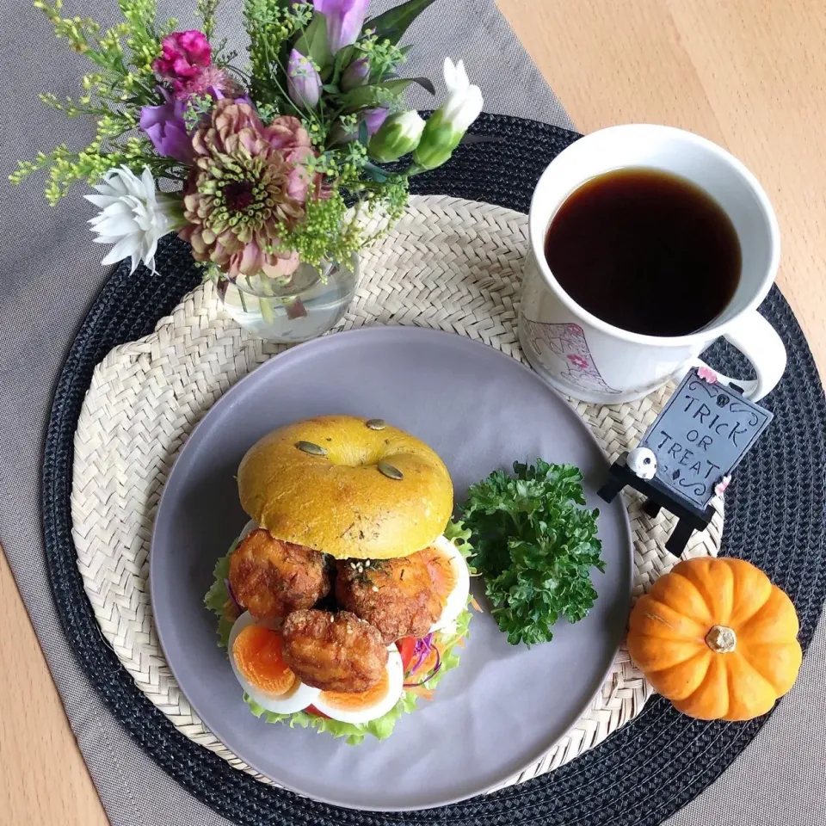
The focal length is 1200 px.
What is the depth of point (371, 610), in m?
0.488
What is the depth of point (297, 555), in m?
0.490
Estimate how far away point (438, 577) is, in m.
0.509
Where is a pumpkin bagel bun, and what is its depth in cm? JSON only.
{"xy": [346, 488], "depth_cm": 47.2}
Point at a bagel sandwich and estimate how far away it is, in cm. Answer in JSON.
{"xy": [342, 576], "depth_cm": 49.9}
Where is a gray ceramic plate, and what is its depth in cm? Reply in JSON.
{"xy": [490, 668], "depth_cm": 53.1}
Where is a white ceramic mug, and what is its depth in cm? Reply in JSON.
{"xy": [625, 351], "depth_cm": 47.6}
